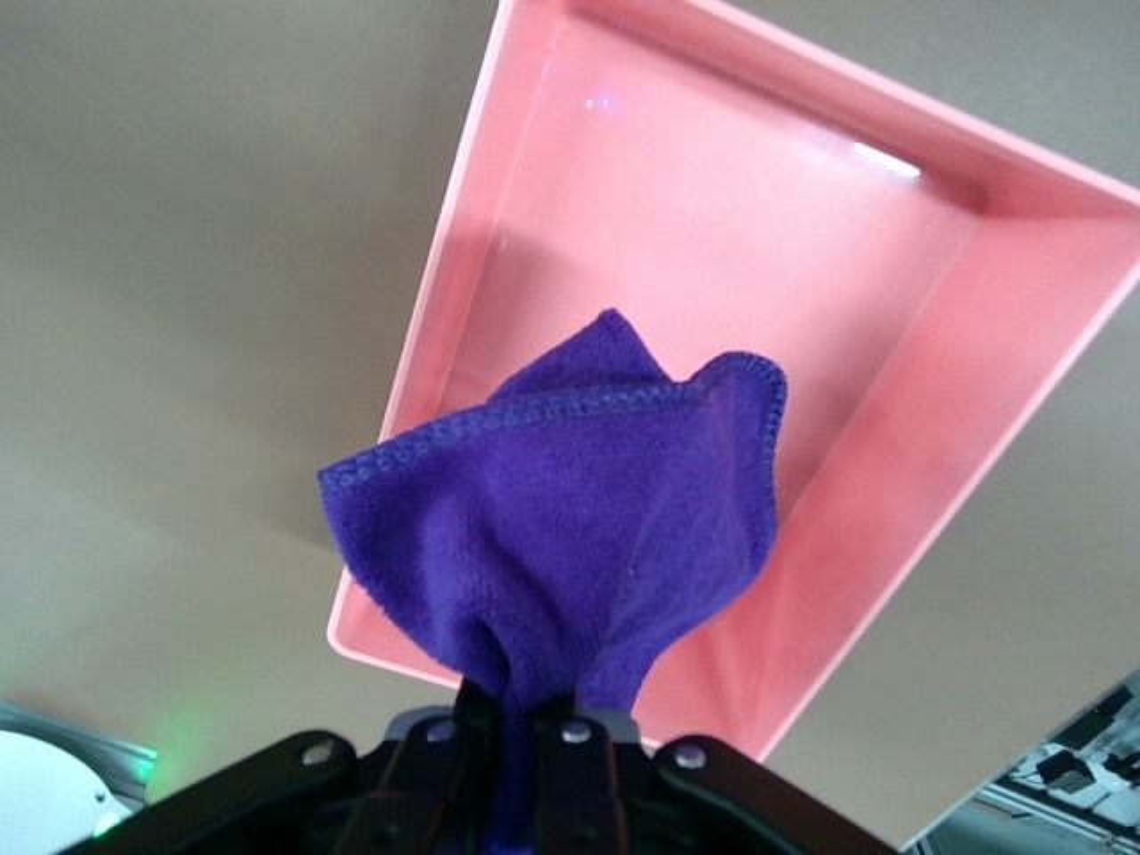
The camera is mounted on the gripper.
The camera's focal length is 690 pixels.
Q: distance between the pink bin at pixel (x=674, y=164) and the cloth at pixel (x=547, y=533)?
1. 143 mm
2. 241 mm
2
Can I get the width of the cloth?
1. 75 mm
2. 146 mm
1
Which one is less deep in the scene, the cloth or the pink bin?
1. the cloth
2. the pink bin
1
